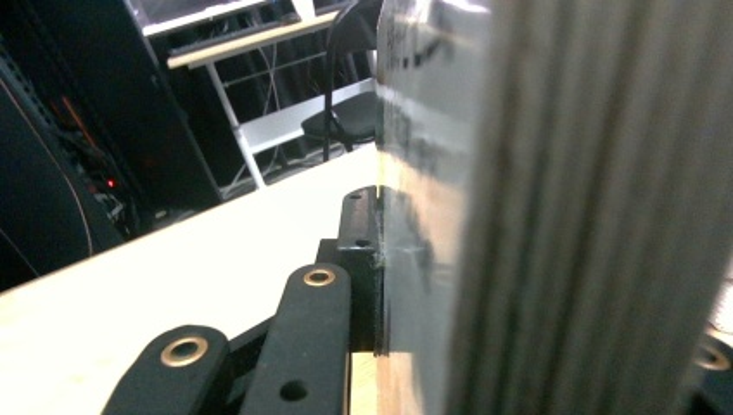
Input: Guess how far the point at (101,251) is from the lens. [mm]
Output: That's 1223 mm.
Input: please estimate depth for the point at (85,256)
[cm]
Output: That's 117.8 cm.
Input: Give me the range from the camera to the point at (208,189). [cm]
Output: Approximately 160.8 cm.
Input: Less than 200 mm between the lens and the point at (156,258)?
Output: no
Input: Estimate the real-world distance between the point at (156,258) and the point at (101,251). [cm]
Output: 107.2 cm or so.
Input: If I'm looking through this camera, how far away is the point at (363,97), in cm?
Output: About 143.8 cm.
